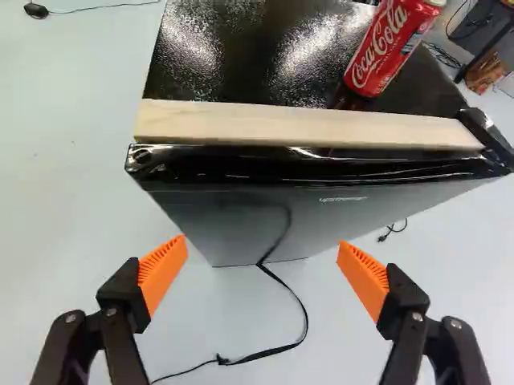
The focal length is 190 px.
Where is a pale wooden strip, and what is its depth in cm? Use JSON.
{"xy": [165, 120], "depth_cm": 20.5}
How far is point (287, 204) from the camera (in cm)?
26.9
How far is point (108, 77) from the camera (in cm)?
125.1
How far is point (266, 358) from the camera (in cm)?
78.1
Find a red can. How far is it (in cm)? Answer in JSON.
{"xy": [400, 22], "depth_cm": 17.8}
